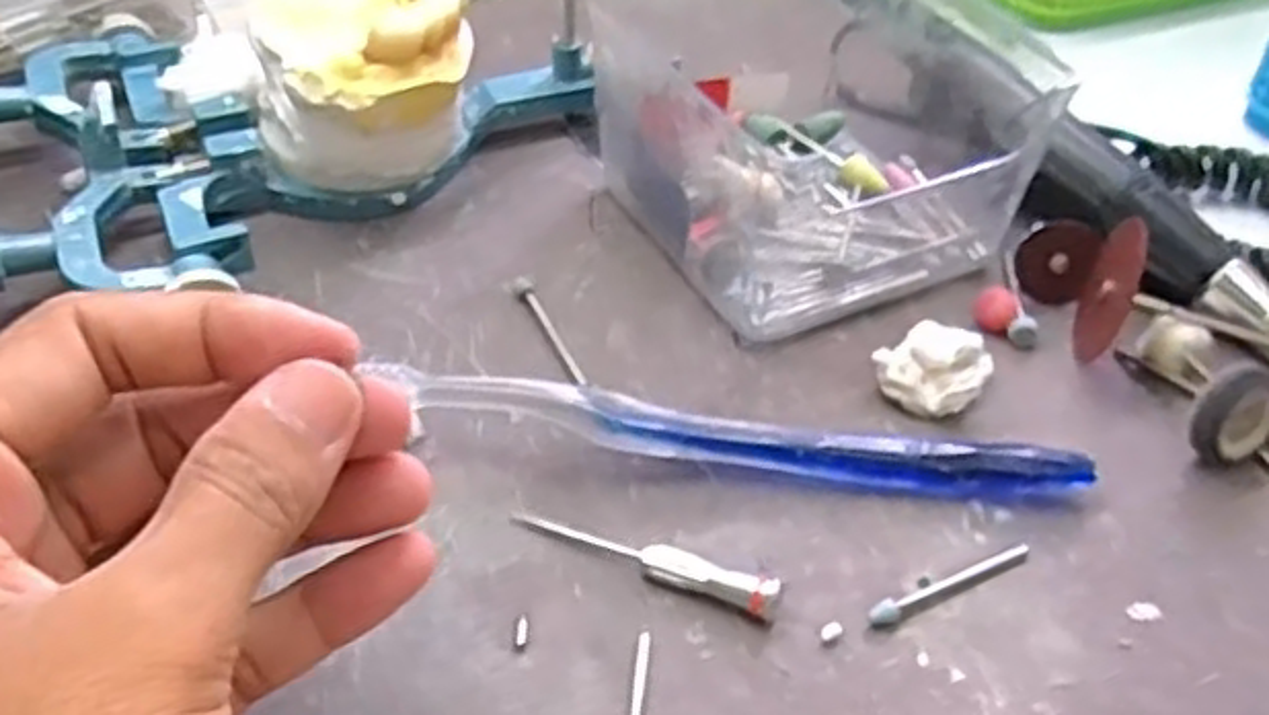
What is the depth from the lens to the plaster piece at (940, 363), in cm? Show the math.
Edges: (874, 367), (994, 367)
Real size across the line of sight ≈ 2.9 cm
Size in the image = 994 - 874 = 120 px
Focal length ≈ 1210 px
Distance = focal length * real size / size in the image = 1210 * 2.9 / 120 = 29.2 cm
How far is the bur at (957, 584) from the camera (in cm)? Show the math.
Edges: (868, 623), (1027, 545)
Real size across the line of sight ≈ 3.8 cm
Size in the image = sqrt((1027 - 868)^2 + (623 - 545)^2) = 177 px
Distance = focal length * real size / size in the image = 1210 * 3.8 / 177 = 26.0 cm
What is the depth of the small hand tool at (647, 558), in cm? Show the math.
Edges: (514, 515), (777, 603)
Real size across the line of sight ≈ 5.8 cm
Size in the image = sqrt((777 - 514)^2 + (603 - 515)^2) = 277 px
Distance = focal length * real size / size in the image = 1210 * 5.8 / 277 = 25.3 cm
